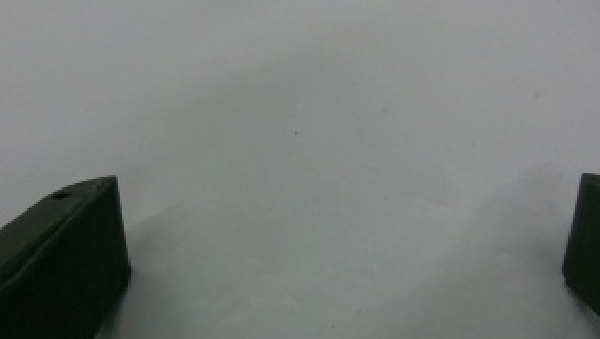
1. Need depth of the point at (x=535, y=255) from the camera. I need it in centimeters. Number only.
9.9
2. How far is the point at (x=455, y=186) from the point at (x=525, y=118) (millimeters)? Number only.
28
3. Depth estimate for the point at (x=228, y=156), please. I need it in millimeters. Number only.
111
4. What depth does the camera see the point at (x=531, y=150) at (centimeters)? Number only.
11.1
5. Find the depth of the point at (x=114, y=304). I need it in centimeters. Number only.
9.2
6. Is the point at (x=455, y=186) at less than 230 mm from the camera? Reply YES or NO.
YES
